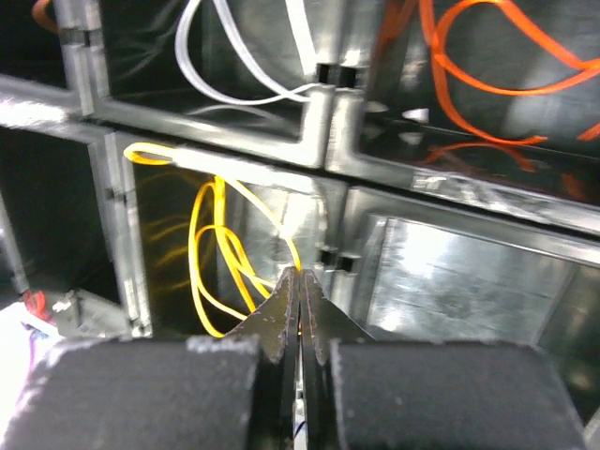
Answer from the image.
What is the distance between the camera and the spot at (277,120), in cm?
16.9
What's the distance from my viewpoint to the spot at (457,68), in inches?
6.9
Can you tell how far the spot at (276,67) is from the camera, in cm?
20.8
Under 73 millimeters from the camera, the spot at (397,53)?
No
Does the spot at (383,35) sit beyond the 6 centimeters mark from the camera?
Yes
